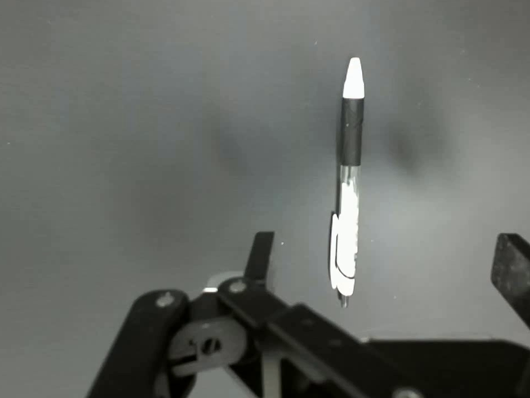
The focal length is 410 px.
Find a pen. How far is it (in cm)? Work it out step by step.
Location: (344, 219)
Edges: (341, 305), (351, 58)
Size in pixels = √((351 − 341)² + (305 − 58)²) = 247 px
Actual size ≈ 14.2 cm
Distance from the camera = focal length × actual size / size in pixels = 410 × 14.2 / 247 = 23.6 cm
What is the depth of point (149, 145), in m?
0.219
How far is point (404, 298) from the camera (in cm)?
24.8
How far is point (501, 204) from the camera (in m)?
0.233
